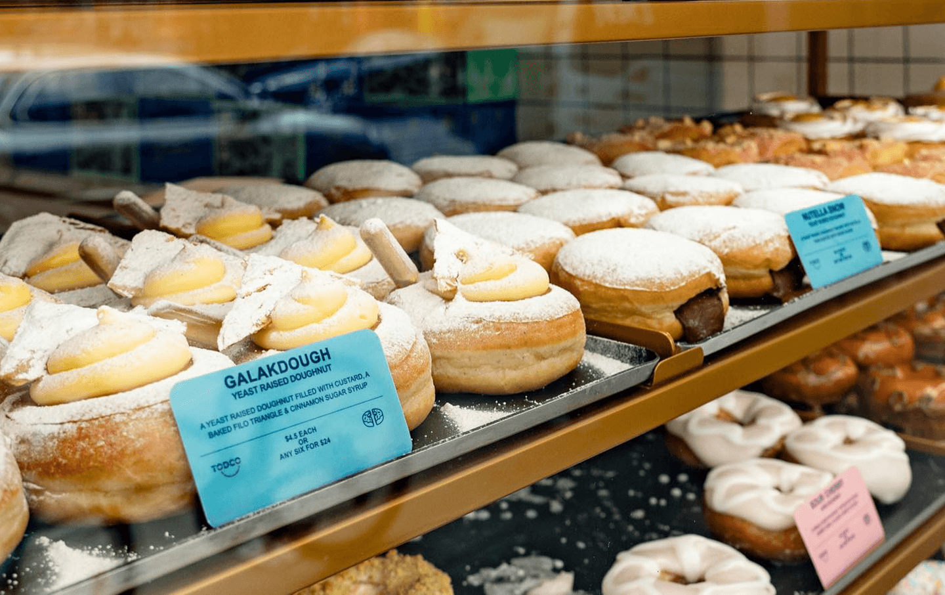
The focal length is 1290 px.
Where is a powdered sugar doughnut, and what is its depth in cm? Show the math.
Position in the image: (646, 281)
Edge pixels: (555, 258), (727, 302)
Apparent span = sqrt((727 - 555)^2 + (302 - 258)^2) = 178 px
Actual span: about 8.8 cm
Depth = focal length * actual span / apparent span = 1290 * 8.8 / 178 = 63.8 cm
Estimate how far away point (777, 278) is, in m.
0.692
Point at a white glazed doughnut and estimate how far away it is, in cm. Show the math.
Position in the image: (735, 427)
Edge pixels: (669, 432), (799, 418)
Apparent span = sqrt((799 - 669)^2 + (432 - 418)^2) = 131 px
Actual span: about 8.6 cm
Depth = focal length * actual span / apparent span = 1290 * 8.6 / 131 = 84.7 cm
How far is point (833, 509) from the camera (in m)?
0.723
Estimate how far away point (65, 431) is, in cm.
46.2
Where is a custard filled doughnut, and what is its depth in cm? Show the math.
Position in the image: (321, 317)
Edge pixels: (240, 290), (429, 366)
Apparent span = sqrt((429 - 240)^2 + (366 - 290)^2) = 204 px
Actual span: about 8.2 cm
Depth = focal length * actual span / apparent span = 1290 * 8.2 / 204 = 51.9 cm
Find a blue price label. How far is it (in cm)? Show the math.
Position in the image: (289, 423)
Edge pixels: (189, 459), (393, 387)
Apparent span = sqrt((393 - 189)^2 + (459 - 387)^2) = 216 px
Actual span: about 8.1 cm
Depth = focal length * actual span / apparent span = 1290 * 8.1 / 216 = 48.4 cm
